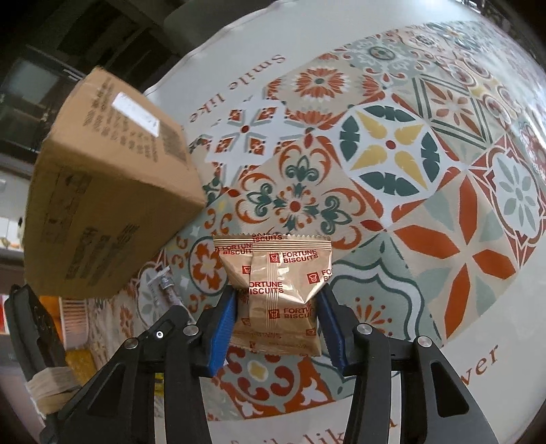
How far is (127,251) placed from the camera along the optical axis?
169mm

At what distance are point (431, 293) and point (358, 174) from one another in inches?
3.97

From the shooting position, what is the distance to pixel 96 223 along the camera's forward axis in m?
0.116

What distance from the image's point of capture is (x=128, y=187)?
0.365ft

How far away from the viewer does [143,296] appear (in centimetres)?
21.0

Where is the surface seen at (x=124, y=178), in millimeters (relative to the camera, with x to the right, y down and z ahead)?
(-96, -36, 104)

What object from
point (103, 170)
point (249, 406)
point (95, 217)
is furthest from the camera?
point (249, 406)

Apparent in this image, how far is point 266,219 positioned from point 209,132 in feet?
0.425

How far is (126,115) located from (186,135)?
0.352 ft

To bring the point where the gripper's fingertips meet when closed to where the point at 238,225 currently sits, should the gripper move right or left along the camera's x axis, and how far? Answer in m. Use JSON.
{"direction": "left", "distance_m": 0.032}

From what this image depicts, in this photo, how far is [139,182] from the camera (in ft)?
0.375

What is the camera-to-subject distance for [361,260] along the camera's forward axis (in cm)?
13.3

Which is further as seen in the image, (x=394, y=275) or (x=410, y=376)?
(x=394, y=275)

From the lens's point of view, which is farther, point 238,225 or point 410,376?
point 238,225

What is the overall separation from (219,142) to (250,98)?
0.062 meters

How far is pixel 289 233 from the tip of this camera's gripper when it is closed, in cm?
4.7

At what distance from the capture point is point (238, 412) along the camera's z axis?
14.6 centimetres

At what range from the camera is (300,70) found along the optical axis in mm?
176

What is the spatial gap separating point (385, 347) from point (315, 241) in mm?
72

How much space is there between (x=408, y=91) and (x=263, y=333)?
0.228 m

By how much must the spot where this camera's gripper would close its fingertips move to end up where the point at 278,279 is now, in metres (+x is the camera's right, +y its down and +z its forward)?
(0.000, -0.015, -0.026)

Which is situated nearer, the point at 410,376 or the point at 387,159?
the point at 410,376

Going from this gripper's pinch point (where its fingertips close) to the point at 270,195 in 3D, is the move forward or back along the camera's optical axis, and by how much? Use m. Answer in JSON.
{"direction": "forward", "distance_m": 0.036}

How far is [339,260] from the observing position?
0.139m

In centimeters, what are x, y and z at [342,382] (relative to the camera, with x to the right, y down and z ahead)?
(4.9, 10.8, 12.2)

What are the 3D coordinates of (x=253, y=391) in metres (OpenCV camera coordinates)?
(-0.020, 0.135, 0.145)

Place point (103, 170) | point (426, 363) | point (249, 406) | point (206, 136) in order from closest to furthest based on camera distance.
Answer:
point (426, 363) < point (103, 170) < point (249, 406) < point (206, 136)
